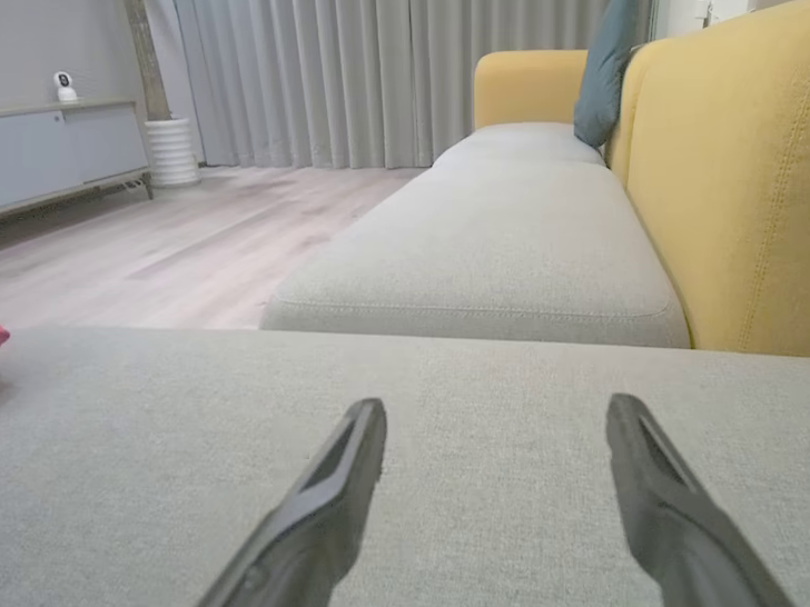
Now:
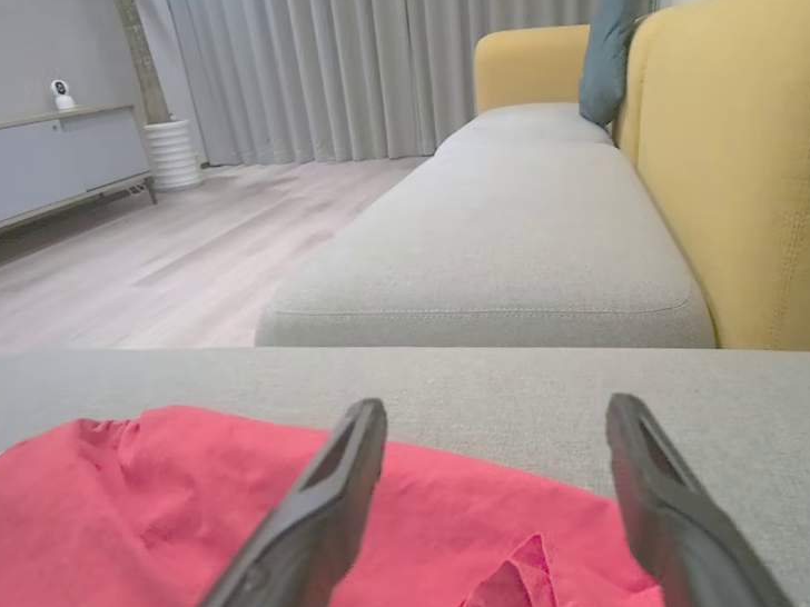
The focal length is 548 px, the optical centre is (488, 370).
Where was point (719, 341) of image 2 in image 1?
[694, 344]
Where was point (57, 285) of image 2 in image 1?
[51, 273]
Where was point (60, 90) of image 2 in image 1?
[63, 82]
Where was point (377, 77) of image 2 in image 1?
[378, 87]
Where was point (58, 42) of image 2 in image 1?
[64, 35]
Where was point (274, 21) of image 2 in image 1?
[279, 27]
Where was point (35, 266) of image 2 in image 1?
[28, 253]
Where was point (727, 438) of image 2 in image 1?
[691, 417]
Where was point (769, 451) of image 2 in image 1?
[726, 429]
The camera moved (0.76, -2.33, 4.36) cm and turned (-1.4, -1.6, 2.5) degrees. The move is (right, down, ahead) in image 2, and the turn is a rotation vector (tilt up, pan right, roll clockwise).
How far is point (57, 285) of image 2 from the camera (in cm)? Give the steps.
Match in image 1: (51, 273)
Lens distortion: too large to triangulate
Depth by eye ≈ 184.7 cm
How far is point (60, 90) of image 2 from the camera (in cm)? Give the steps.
Match in image 1: (63, 82)
Lens distortion: too large to triangulate
Depth by eye ≈ 261.6 cm
